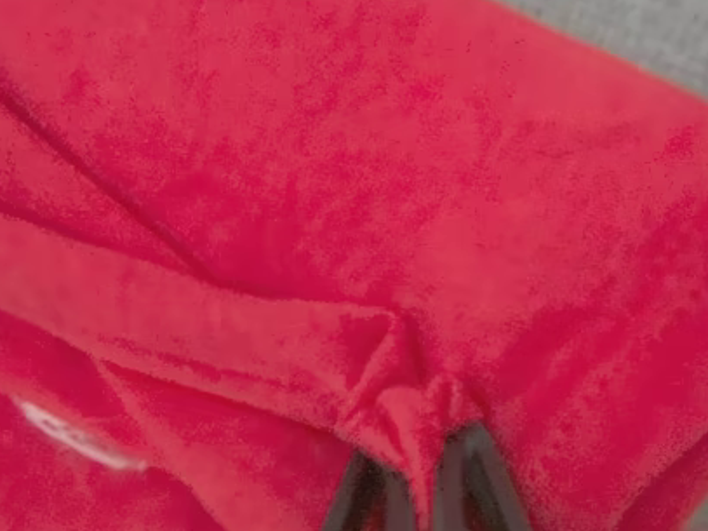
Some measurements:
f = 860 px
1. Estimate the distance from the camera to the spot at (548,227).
10.6 centimetres
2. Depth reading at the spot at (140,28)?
12.6 centimetres
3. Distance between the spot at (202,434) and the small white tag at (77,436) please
2.2 centimetres
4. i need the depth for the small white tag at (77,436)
12.3 centimetres
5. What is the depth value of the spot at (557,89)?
10.9 centimetres
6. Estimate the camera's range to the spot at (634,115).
10.6 centimetres
